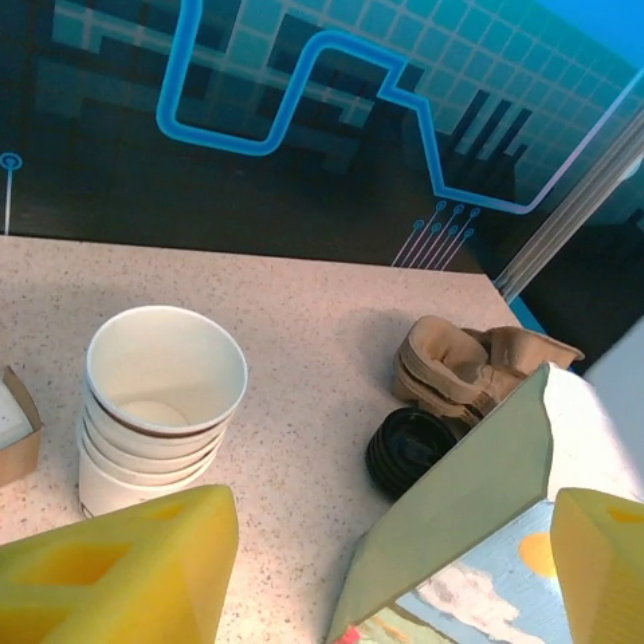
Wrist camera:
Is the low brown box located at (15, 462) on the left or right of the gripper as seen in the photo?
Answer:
Confirmed: left.
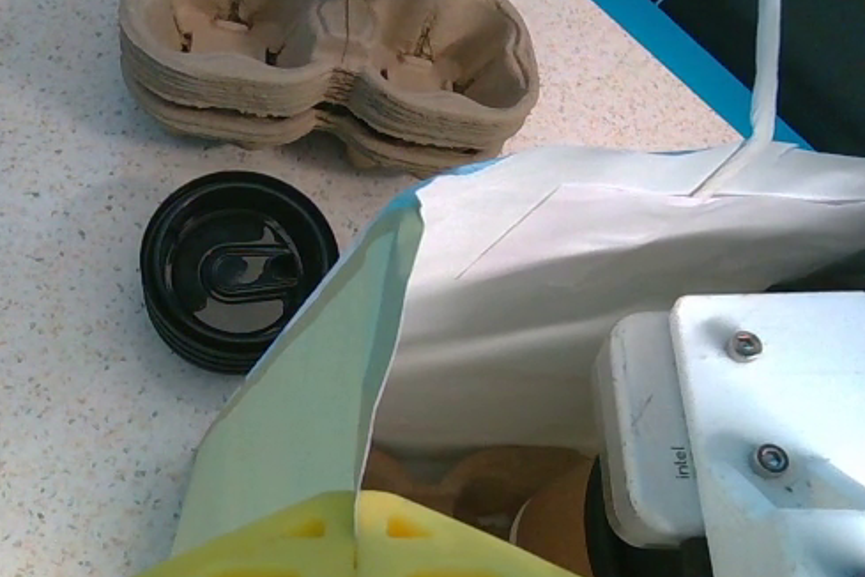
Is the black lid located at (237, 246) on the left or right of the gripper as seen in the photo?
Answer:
Confirmed: left.
